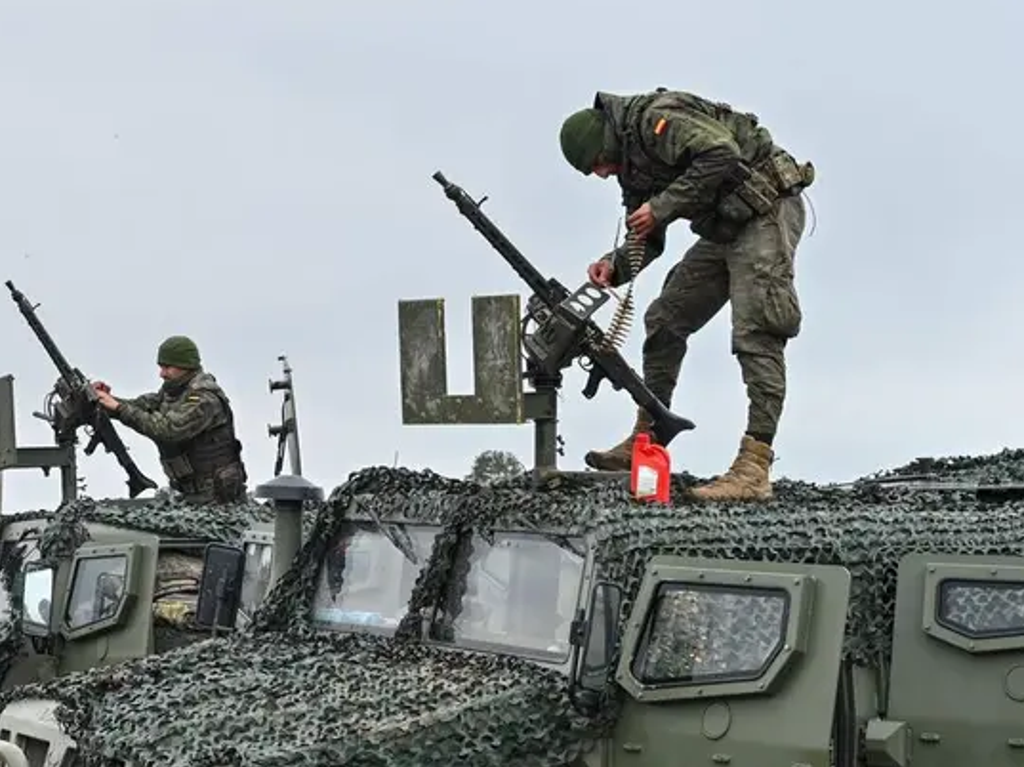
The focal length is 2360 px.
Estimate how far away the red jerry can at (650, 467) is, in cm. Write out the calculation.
Opposite edges: (650, 430), (650, 503)
Real size ≈ 22.4 cm
Size in the image = 503 - 430 = 73 px
Distance from the camera = focal length · real size / size in the image = 2360 · 22.4 / 73 = 724.2 cm
